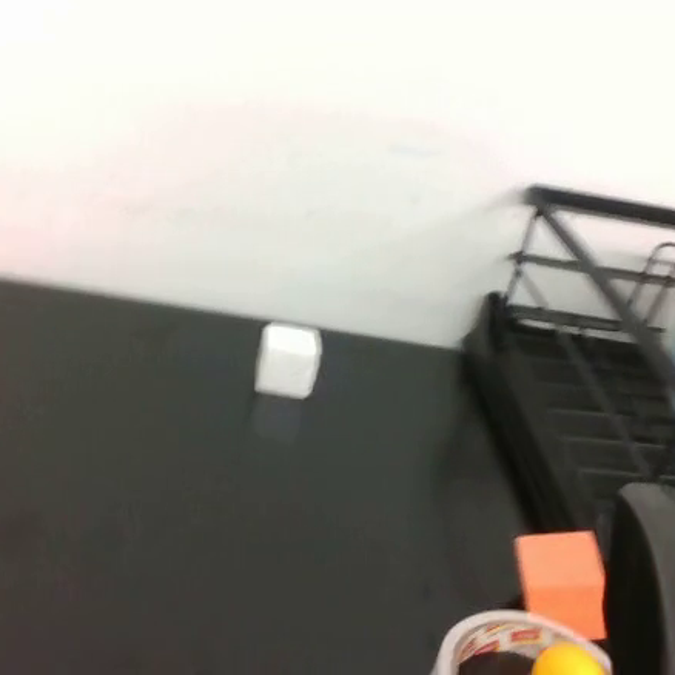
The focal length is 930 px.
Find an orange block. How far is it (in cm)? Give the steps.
Pixel: (561, 566)
Opposite edges: (558, 534), (561, 623)
Span in the image = sqrt((561 - 558)^2 + (623 - 534)^2) = 89 px
Physical span: about 4.3 cm
Depth = focal length * physical span / span in the image = 930 * 4.3 / 89 = 44.9 cm
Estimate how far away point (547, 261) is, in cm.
71.3
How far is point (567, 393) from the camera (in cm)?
68.9
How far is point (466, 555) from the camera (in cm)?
51.3
